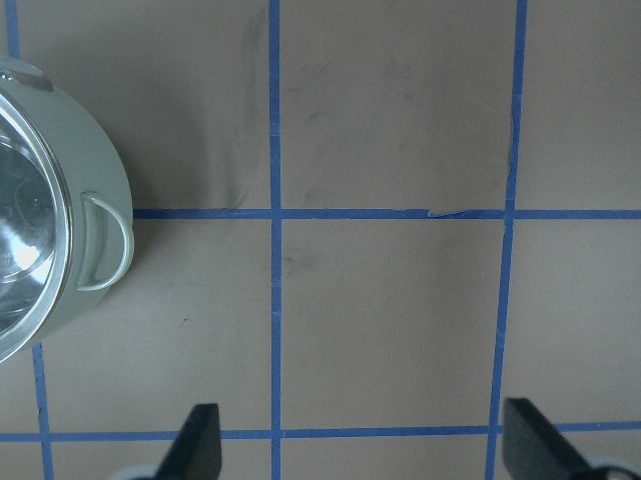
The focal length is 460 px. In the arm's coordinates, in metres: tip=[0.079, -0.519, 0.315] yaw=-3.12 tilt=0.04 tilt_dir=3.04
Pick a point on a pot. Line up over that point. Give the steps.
Pot: pixel (65, 194)
Spot straight below the gripper: (323, 267)
Error right in the image ≈ -0.185 m
Error up in the image ≈ 0.077 m
Image right, in the arm's axes = (cos(yaw), sin(yaw)) = (cos(-3.12), sin(-3.12)) = (-1.000, -0.022)
Image up, in the arm's axes = (-sin(yaw), cos(yaw)) = (0.022, -1.000)
Move = error right × image right + error up × image up = -0.185 × (-1.000, -0.022) + 0.077 × (0.022, -1.000) = (0.187, -0.073) m
New position = tip + move = (0.079, -0.519) + (0.187, -0.073) = (0.266, -0.592) m
Distance to move = √(0.187² + (-0.073)²) = 0.201 m
Lined up before moving (within 0.02 m)? 0.201 ≥ 0.02, so no
